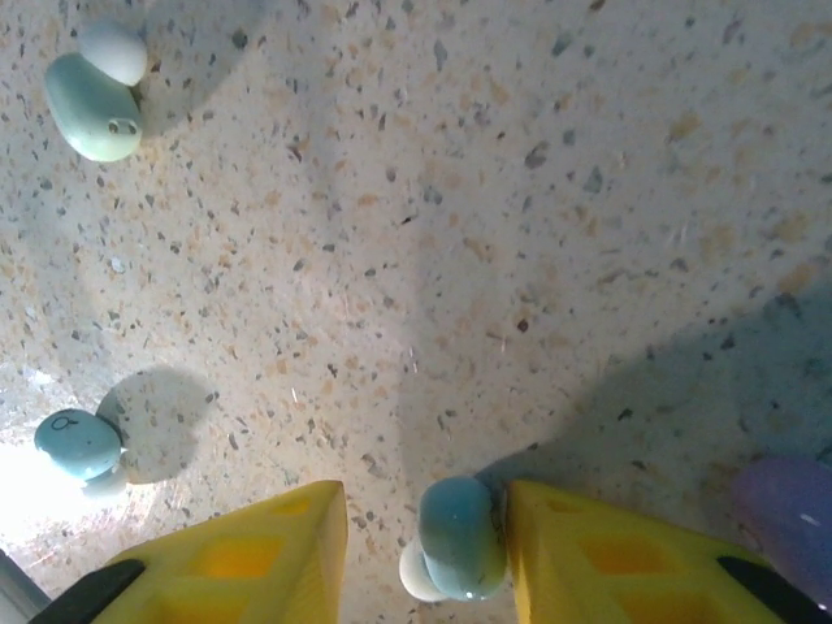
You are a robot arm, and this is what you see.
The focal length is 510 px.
From the camera's view, to catch the blue bud at pixel (78,445) before it topples sideways into the mint bud at pixel (455,540), put the support on its left or right side?
Right.
Suppose this photo were printed on window glass so it reads correctly from indoors. Seen from outdoors, is the mint bud at pixel (455,540) to the right or left of the lilac bud at pixel (788,515)?
Right.
When passing the blue bud at pixel (78,445) over to the lilac bud at pixel (788,515), does the object travel rightward in the photo?
Yes.
